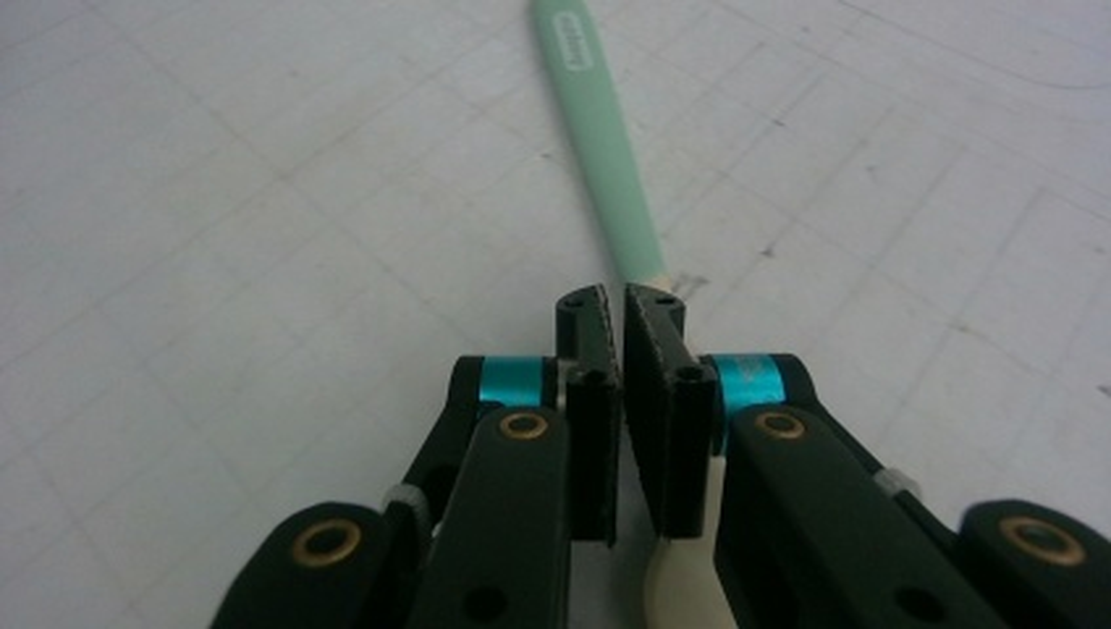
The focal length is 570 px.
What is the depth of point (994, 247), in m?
0.13
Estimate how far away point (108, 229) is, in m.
0.13
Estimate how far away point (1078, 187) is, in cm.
13.5
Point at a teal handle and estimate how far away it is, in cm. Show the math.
Pixel: (577, 69)
Edges: (578, 151), (628, 136)
Size in the image = √((628 - 578)² + (151 - 136)²) = 52 px
Actual size ≈ 1.3 cm
Depth = focal length × actual size / size in the image = 570 × 1.3 / 52 = 14.2 cm
